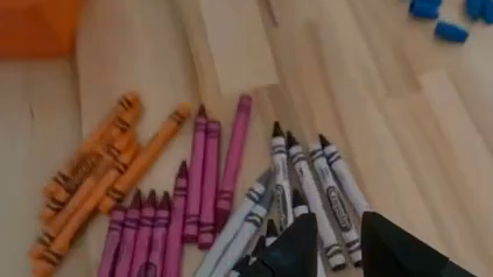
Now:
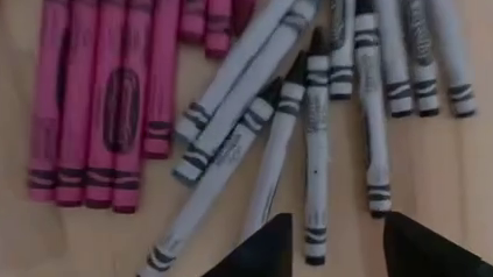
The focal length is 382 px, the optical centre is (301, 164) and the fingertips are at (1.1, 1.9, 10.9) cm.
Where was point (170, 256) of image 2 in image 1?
out of view
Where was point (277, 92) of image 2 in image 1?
[246, 265]
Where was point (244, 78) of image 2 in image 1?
[223, 258]
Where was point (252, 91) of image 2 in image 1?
[229, 266]
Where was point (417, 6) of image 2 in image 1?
[334, 194]
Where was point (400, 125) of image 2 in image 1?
[341, 276]
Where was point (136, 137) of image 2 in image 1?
out of view
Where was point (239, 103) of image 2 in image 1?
[220, 275]
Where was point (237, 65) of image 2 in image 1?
[218, 250]
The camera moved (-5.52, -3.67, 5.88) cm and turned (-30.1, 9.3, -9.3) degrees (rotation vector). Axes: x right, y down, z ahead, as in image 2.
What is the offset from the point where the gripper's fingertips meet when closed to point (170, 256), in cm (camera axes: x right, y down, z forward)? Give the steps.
Same point in image 1: out of view, so can't triangulate
Depth ≈ 14.3 cm
Right of the camera = (x − centre x) × depth / focal length = (170 − 301) × 14.3 / 382 = -4.9 cm
Down from the camera = (y − centre y) × depth / focal length = (256 − 164) × 14.3 / 382 = 3.4 cm
From the fingertips = (right, down, depth) − fingertips = (-4.9, 3.4, 14.3) − (1.1, 1.9, 10.9) = (-6.0, 1.5, 3.4) cm
Would closing now pinch that exact spot? no
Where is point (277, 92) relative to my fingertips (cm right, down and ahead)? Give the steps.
Same point in image 1: (246, 265)
Lens distortion: small
Without the rotation = (246, 265) rotated by (30.1, -9.3, 9.3) degrees = (179, 44)
Parallax in x = 179 − 277 = -98 px
Pixels from centre = 179 − 301 = -122 px
Depth = (focal length × move right − pixels from centre × move ahead) / parallax = (382 × (-5.52) − (-122) × 5.88) / (-98) = (-2108.64 − (-717.36)) / (-98) = -1391.28 / (-98) = 14.2 cm
Right of the camera = (x − centre x) × depth / focal length = (277 − 301) × 14.2 / 382 = -0.9 cm
Down from the camera = (y − centre y) × depth / focal length = (92 − 164) × 14.2 / 382 = -2.7 cm
From the fingertips = (right, down, depth) − fingertips = (-0.9, -2.7, 14.2) − (1.1, 1.9, 10.9) = (-2.0, -4.6, 3.3) cm
Would closing now pinch that exact spot? no
